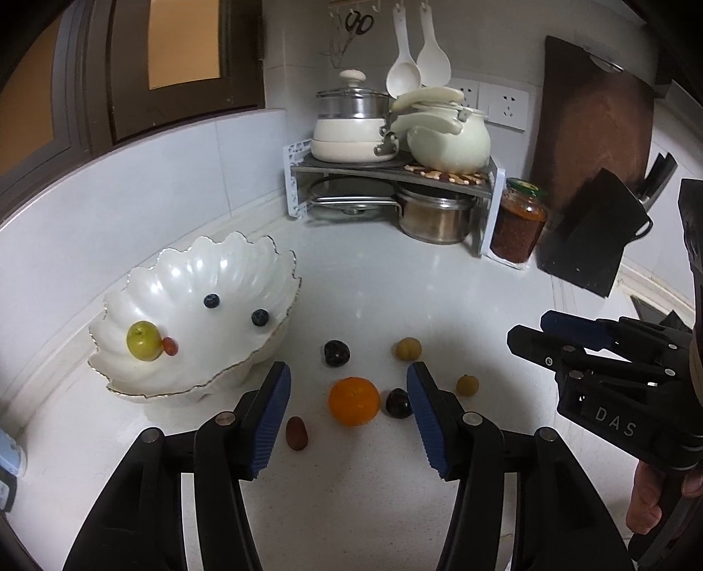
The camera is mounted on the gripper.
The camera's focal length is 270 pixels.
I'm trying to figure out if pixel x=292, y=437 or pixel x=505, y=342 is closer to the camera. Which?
pixel x=292, y=437
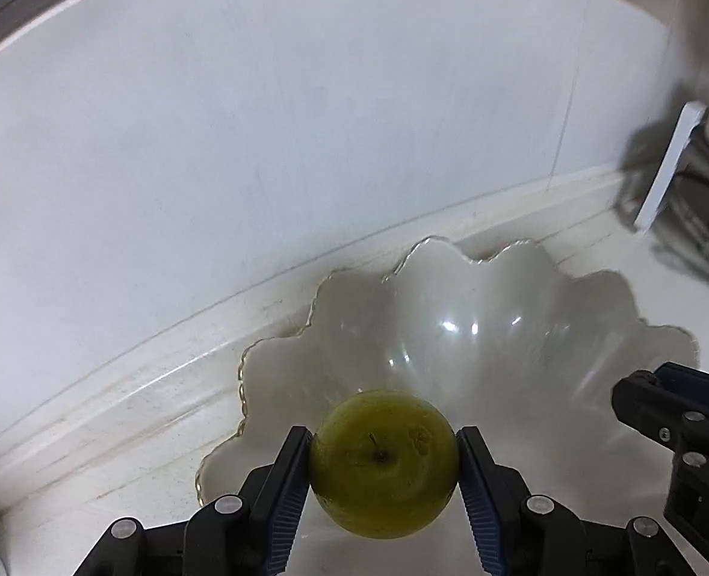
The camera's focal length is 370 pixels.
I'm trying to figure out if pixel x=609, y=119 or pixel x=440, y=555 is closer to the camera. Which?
pixel x=440, y=555
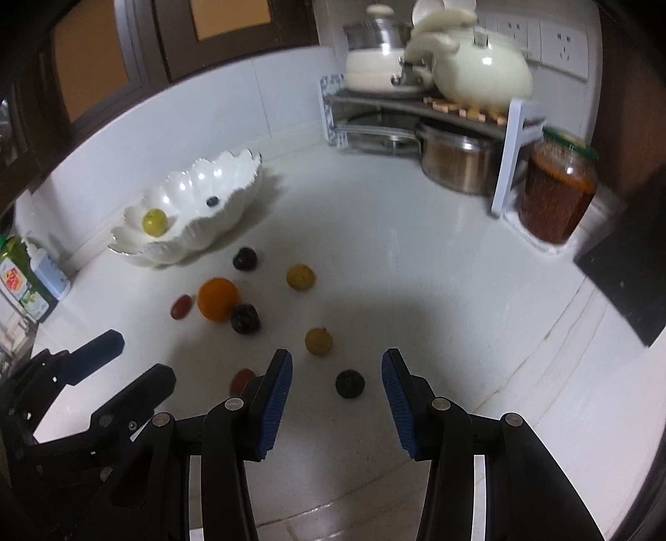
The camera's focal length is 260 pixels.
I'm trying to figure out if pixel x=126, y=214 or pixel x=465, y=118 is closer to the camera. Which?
pixel x=465, y=118
